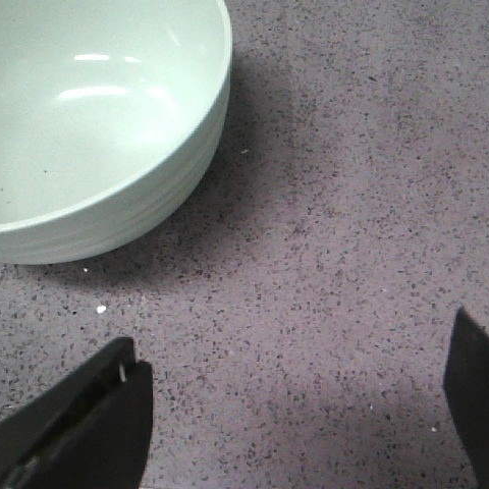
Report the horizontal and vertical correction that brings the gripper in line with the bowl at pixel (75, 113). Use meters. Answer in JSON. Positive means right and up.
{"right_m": -0.140, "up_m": 0.028}
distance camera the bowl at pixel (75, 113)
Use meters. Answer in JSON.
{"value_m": 0.327}
